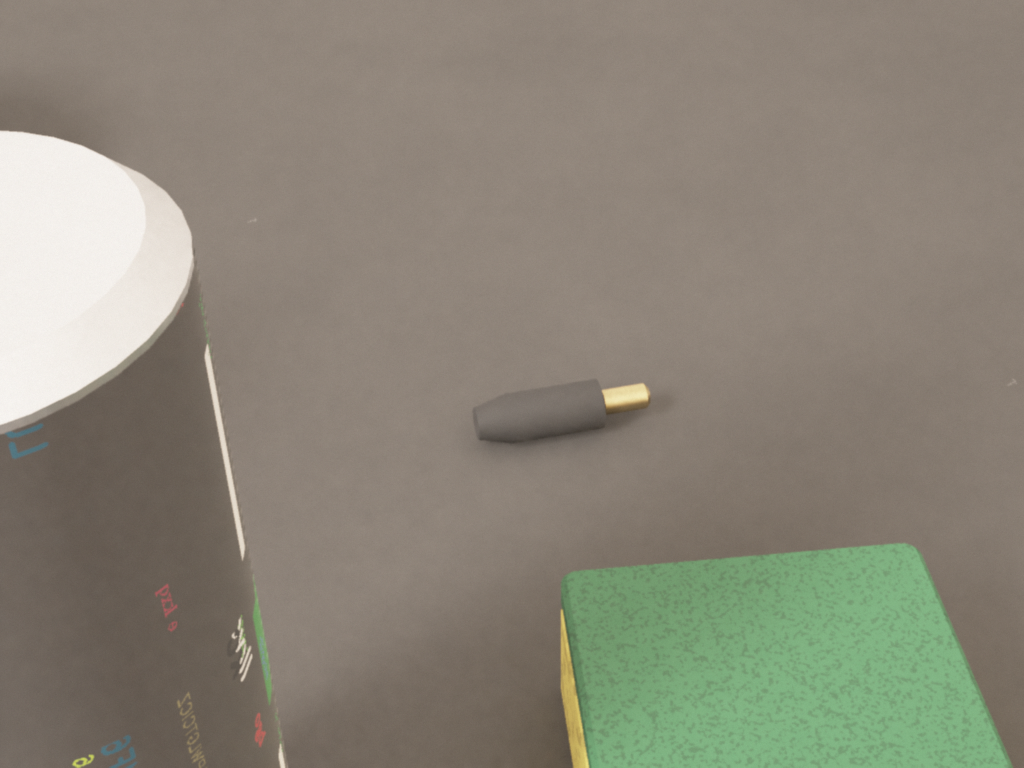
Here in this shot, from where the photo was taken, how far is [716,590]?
0.255 metres

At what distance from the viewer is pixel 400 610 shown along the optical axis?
292mm

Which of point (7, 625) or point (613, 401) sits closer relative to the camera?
point (7, 625)

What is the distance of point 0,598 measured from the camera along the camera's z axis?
147 millimetres

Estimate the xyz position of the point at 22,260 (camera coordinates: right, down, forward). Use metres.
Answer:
(-0.047, -0.012, 0.148)

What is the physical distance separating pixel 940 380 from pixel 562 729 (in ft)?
0.424

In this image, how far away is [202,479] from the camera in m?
0.161

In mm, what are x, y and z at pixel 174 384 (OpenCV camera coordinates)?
(-33, 0, 152)

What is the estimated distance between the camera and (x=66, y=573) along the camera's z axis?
14.9cm

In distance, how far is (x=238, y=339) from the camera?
36.0 cm

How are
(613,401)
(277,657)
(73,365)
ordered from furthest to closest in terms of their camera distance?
1. (613,401)
2. (277,657)
3. (73,365)

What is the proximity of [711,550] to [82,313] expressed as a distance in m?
0.184

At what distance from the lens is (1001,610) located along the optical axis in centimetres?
28.9

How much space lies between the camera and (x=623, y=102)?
0.444 meters

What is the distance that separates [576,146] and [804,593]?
0.659 feet

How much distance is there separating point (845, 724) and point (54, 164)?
0.469ft

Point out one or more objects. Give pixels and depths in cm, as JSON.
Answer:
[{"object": "plug", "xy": [554, 410], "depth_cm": 32.3}]
